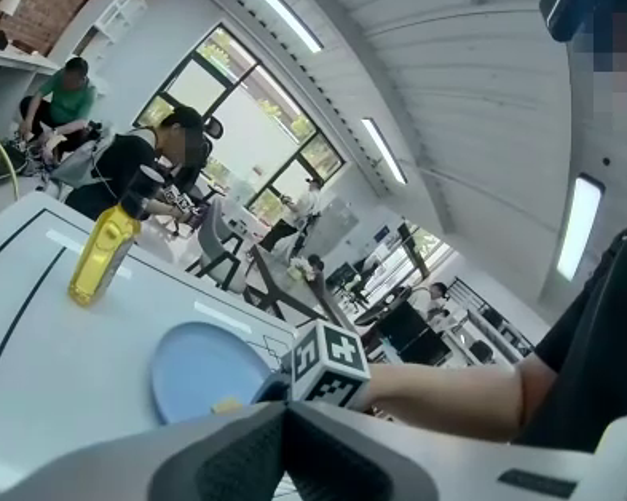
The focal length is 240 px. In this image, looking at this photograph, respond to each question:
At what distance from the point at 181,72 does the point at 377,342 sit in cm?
478.0

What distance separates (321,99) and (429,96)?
2.194 metres

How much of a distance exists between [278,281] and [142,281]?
3.911ft

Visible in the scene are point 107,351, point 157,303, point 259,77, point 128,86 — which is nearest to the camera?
point 107,351

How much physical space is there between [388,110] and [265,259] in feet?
7.431

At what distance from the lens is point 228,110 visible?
3.704 metres

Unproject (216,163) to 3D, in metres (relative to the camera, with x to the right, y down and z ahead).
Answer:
(-1.636, -1.546, 3.915)

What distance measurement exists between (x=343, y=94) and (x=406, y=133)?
1.334 meters

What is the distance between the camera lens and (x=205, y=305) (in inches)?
19.14

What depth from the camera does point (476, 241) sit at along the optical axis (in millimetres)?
3782

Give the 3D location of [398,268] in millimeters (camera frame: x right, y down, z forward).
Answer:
(1862, 375, 5233)

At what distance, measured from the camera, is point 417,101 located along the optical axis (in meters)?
2.472

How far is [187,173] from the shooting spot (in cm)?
212.9

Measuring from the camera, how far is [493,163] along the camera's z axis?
7.362 feet

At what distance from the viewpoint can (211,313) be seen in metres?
0.481

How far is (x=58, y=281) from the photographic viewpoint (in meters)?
0.229

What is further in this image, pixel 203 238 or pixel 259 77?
pixel 259 77

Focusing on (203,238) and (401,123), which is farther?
(401,123)

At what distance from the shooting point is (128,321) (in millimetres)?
290

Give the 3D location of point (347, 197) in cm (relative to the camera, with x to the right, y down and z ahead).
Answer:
(66.4, -105.9, 480.4)

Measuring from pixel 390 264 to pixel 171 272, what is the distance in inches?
199.95

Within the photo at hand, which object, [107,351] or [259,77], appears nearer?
[107,351]

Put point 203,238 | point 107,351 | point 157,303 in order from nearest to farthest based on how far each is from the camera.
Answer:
point 107,351 → point 157,303 → point 203,238
